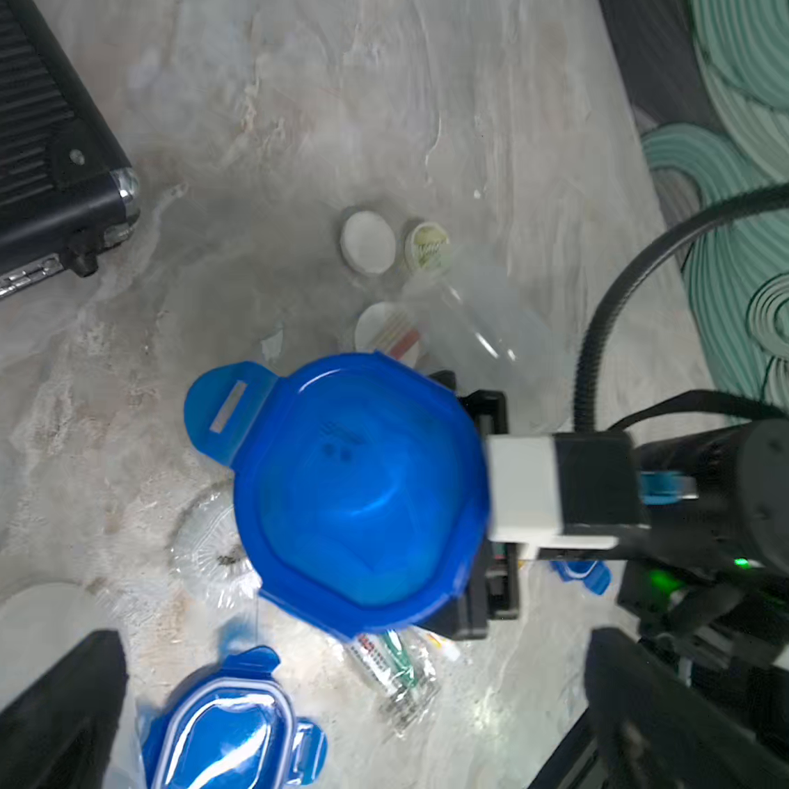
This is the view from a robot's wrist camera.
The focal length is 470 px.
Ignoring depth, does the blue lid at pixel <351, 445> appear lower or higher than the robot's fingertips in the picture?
Higher.
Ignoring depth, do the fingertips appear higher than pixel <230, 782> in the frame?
Yes.
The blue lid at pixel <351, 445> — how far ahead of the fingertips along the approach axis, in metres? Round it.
0.07m.
